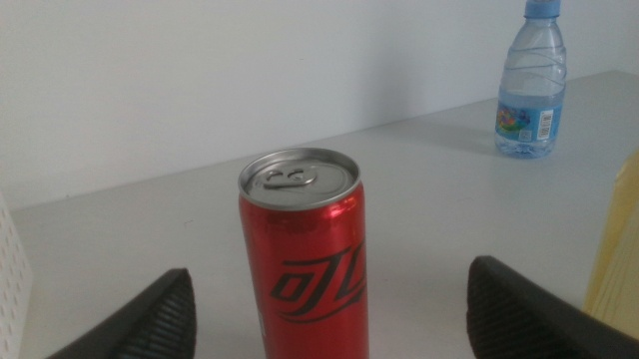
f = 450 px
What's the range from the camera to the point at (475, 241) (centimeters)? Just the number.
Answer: 38.8
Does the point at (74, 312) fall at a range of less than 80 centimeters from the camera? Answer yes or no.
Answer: yes
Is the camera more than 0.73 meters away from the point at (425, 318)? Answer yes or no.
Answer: no
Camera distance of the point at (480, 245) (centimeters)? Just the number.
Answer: 38.3
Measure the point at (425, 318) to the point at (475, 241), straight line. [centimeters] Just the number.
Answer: 10.2
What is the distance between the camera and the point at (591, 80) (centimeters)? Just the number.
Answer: 71.9
